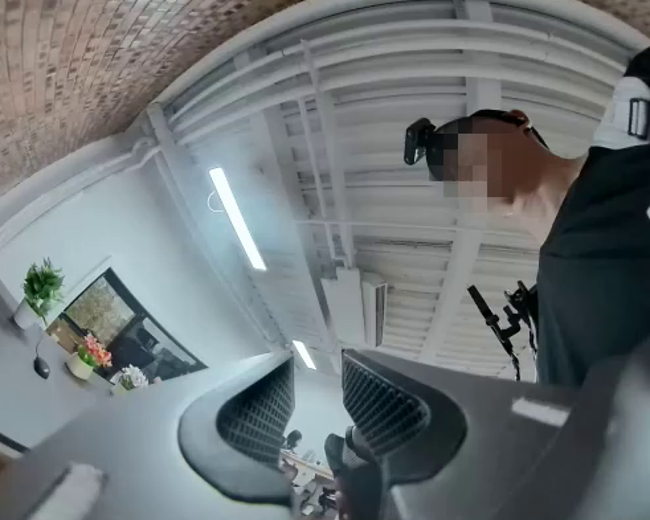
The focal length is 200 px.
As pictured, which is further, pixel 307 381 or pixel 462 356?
pixel 307 381

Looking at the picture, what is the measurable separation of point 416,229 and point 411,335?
1972 mm

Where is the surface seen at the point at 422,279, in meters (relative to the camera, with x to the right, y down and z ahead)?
(1.190, 0.242, 2.301)

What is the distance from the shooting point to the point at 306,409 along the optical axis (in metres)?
4.083

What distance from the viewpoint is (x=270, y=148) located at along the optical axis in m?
1.614

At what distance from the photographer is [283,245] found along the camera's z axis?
108.96 inches

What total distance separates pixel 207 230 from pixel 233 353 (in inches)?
112.56

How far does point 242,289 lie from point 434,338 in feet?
10.177

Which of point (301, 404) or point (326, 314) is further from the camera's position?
point (301, 404)

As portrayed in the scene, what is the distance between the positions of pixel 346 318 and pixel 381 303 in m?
0.626

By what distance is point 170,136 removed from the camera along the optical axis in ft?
5.450

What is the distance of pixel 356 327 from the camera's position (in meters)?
2.838

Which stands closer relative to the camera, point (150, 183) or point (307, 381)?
point (150, 183)

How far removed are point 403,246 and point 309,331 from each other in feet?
9.367

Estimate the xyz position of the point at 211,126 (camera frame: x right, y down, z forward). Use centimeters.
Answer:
(-106.2, -126.3, 151.9)

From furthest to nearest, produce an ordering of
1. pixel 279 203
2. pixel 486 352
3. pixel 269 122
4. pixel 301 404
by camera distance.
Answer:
1. pixel 301 404
2. pixel 486 352
3. pixel 279 203
4. pixel 269 122

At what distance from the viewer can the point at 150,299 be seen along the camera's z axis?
7.452ft

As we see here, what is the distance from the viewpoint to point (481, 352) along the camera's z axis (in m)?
2.710

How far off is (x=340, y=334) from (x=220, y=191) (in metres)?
2.652

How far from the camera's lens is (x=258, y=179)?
7.260 feet

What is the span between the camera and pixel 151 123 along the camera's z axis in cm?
146.4

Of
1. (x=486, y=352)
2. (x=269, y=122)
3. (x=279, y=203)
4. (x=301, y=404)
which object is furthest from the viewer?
(x=301, y=404)

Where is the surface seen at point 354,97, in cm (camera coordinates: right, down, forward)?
(24.9, -134.7, 138.3)
